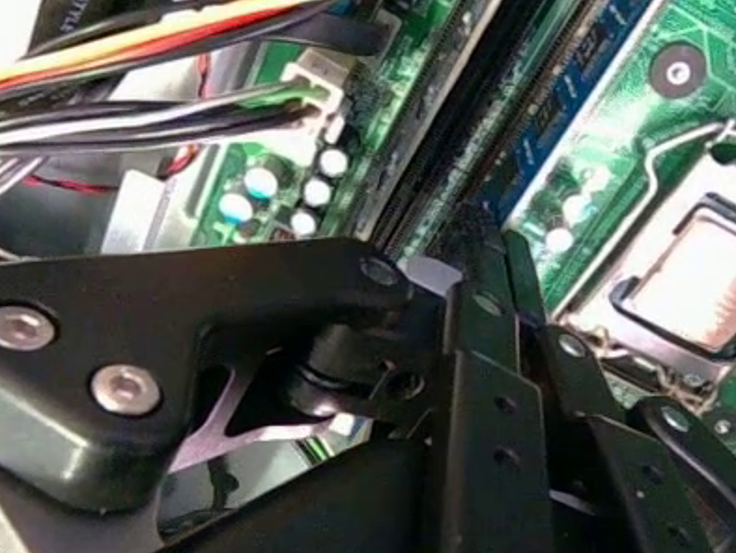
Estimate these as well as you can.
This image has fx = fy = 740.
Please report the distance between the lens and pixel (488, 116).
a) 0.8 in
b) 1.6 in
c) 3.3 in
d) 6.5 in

d

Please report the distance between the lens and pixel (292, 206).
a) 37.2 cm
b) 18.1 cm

b

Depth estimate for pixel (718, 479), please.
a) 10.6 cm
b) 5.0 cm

a

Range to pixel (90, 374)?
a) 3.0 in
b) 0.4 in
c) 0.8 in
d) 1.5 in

a

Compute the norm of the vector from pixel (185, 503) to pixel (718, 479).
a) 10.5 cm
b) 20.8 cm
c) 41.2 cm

b

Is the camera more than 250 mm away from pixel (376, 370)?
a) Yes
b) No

b

